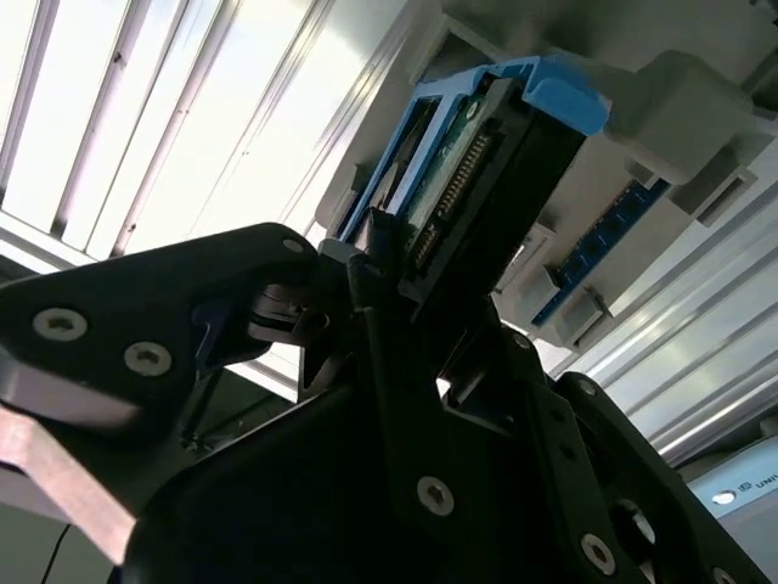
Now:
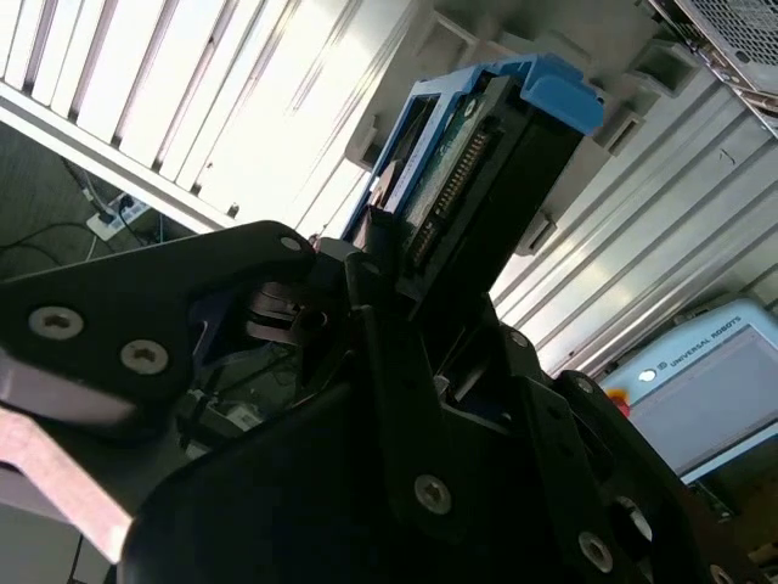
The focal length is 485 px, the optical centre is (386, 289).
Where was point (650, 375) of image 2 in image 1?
[728, 497]
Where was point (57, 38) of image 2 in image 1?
out of view
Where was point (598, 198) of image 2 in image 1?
[669, 274]
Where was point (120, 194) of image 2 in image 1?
hidden
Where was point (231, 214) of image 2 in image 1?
hidden
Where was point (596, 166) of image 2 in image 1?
[672, 234]
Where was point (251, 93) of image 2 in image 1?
[180, 132]
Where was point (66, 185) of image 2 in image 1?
hidden
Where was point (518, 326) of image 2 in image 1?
hidden
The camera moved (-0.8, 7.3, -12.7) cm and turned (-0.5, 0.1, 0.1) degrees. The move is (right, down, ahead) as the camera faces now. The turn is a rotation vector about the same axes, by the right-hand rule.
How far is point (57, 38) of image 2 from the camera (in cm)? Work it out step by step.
In image 1: out of view, so can't triangulate
Estimated depth ≈ 39.7 cm
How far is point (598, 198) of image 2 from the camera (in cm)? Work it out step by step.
In image 1: (669, 274)
Lens distortion: small
Without the rotation = (669, 274) rotated by (0.5, -0.1, -0.1) degrees = (668, 269)
Parallax in y = 269 - 198 = 71 px
Pixels from centre = 269 - 289 = -20 px
Depth = (focal length × move down - pixels from centre × move ahead) / parallax = (485 × 7.3 - (-20) × (-12.7)) / 71 = (3540.5 - 254) / 71 = 3286.5 / 71 = 46.3 cm
